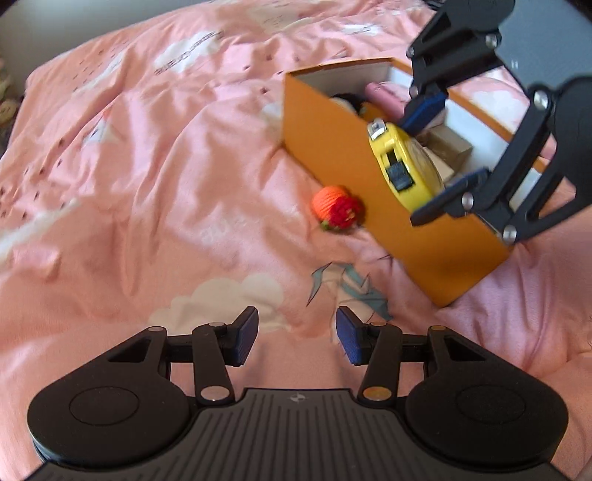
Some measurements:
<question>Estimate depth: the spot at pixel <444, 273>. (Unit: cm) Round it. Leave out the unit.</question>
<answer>22</answer>
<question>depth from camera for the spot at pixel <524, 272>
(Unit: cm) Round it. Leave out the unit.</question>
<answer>21</answer>
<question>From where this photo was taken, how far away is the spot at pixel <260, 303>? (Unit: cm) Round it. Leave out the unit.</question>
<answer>24</answer>
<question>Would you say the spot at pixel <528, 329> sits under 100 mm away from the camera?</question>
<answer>No.</answer>
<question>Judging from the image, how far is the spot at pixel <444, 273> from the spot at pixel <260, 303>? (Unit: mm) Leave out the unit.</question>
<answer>166</answer>
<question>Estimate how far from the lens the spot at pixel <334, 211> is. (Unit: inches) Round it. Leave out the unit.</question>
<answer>11</answer>
